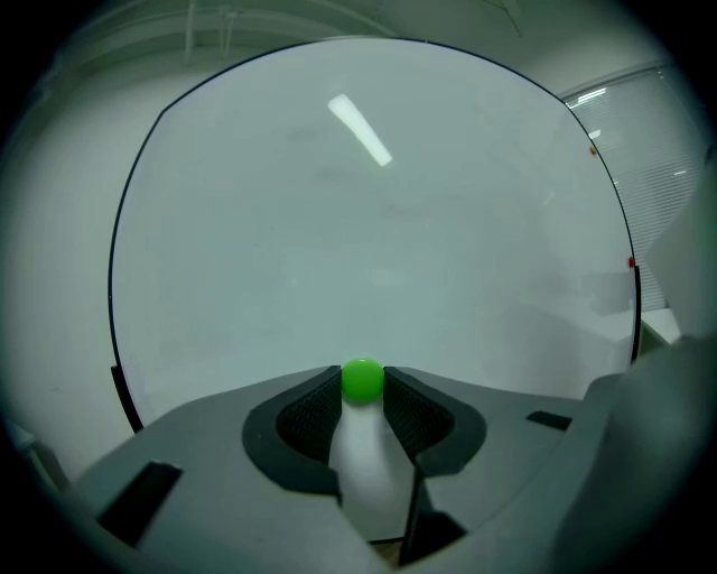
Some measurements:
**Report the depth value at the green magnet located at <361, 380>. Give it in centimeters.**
9.8 cm

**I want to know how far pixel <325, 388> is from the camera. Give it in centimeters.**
7.9 cm

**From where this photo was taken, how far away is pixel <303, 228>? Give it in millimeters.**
116 mm

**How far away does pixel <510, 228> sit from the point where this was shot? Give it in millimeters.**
116 mm

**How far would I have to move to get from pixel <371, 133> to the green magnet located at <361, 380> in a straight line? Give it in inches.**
7.7 in

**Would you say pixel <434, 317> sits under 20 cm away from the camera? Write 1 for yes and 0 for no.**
1

